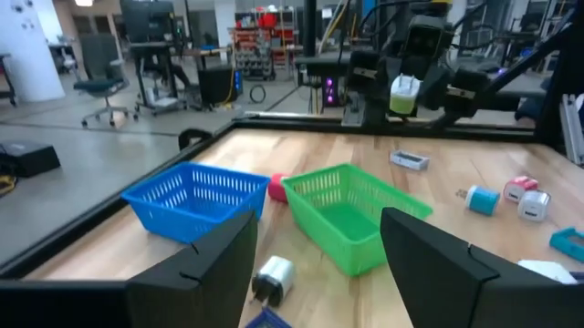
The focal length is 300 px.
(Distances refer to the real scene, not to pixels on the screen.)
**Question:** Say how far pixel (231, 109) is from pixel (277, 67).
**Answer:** approximately 4.1 ft

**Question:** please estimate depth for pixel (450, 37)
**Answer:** approximately 1.4 ft

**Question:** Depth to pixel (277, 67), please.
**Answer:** approximately 16.1 ft

